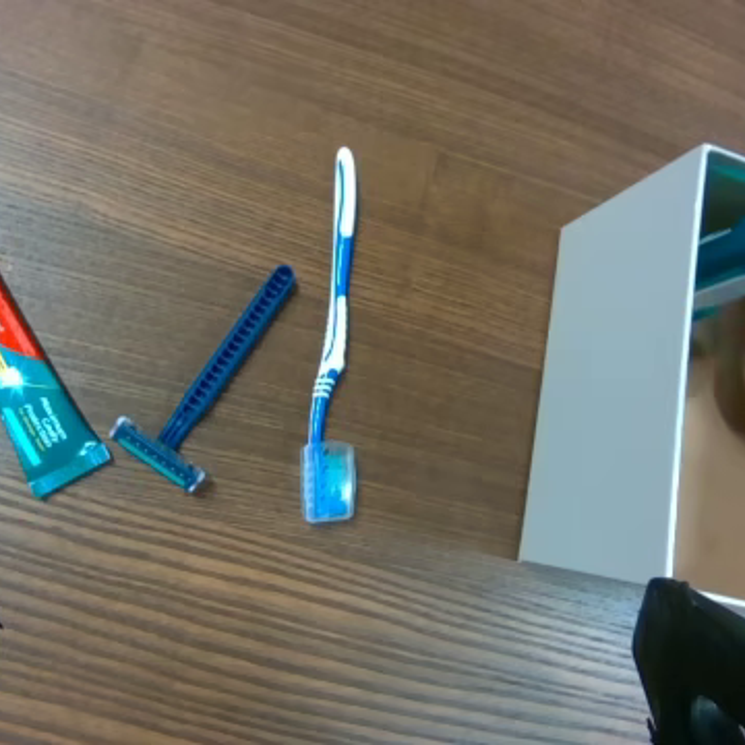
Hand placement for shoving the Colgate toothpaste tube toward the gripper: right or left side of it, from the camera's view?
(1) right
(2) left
(2)

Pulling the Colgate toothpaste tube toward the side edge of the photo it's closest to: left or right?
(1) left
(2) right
(1)

